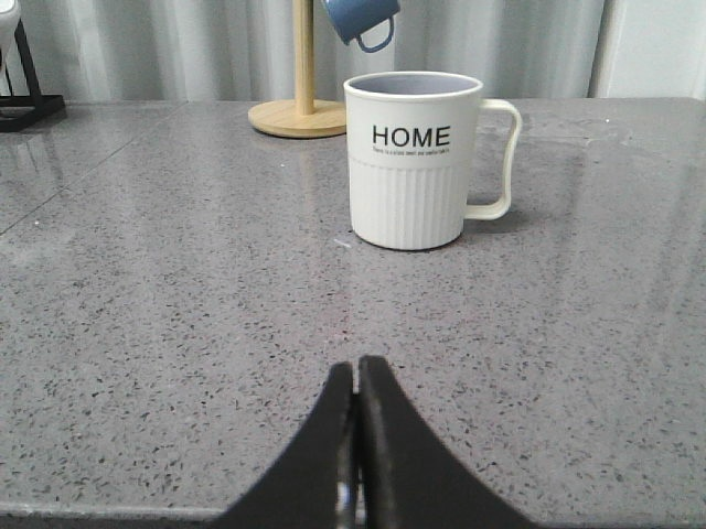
How far apart, point to point, are the cup at pixel (416, 159) and the spot at pixel (389, 64) (cm)?
49.6
How far is the spot at pixel (377, 100) to the spot at pixel (138, 413) (cm)?
19.8
I'm wondering how far the spot at pixel (493, 337) is from the spot at pixel (277, 261). In cm, please.
13.9
the spot at pixel (493, 337) further than 20 cm from cam
yes
Which is the far one, the cup at pixel (416, 159) or the spot at pixel (389, 64)?
spot at pixel (389, 64)
